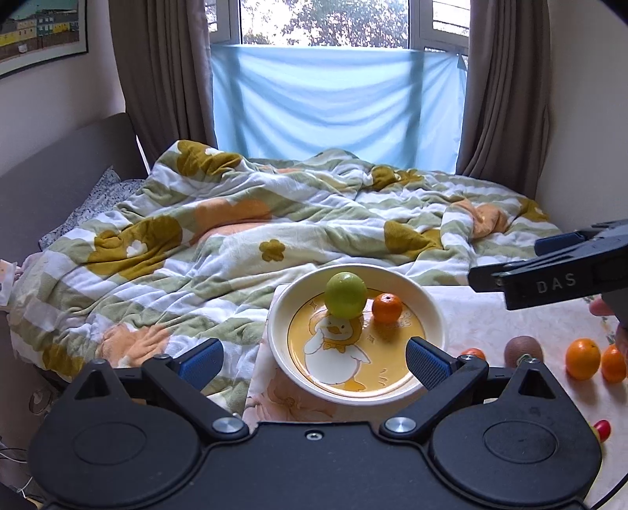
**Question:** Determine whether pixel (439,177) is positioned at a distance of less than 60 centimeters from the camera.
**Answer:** no

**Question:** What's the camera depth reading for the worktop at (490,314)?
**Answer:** roughly 34.6 centimeters

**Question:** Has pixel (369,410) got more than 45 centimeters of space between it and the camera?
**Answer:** no

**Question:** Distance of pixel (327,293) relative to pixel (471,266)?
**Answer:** roughly 48.3 centimeters

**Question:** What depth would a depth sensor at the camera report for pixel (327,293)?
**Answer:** roughly 32.8 centimeters

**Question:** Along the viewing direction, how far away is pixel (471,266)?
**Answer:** roughly 63.9 centimeters

